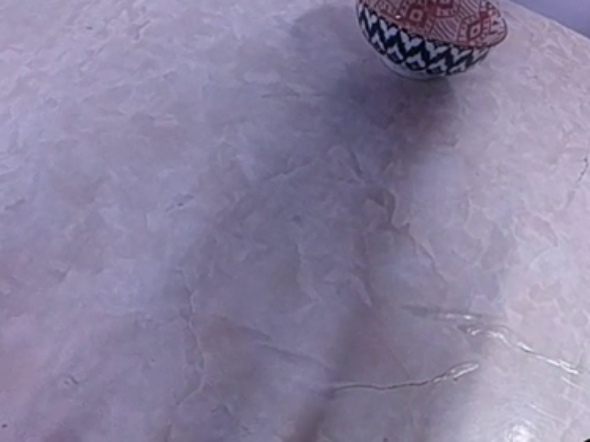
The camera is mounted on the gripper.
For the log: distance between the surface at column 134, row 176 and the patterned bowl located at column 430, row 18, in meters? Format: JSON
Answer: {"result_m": 0.276}
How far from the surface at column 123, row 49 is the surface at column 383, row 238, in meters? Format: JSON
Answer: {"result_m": 0.228}
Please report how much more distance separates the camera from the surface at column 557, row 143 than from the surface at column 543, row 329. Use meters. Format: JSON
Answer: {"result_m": 0.111}
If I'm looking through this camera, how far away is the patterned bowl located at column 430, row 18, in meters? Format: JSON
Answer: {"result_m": 0.426}
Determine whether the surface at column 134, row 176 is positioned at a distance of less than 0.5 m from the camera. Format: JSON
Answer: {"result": true}
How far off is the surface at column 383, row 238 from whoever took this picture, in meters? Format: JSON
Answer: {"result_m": 0.295}
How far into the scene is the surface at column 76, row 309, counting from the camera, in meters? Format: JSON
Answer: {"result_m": 0.240}
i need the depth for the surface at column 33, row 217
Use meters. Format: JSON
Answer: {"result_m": 0.268}
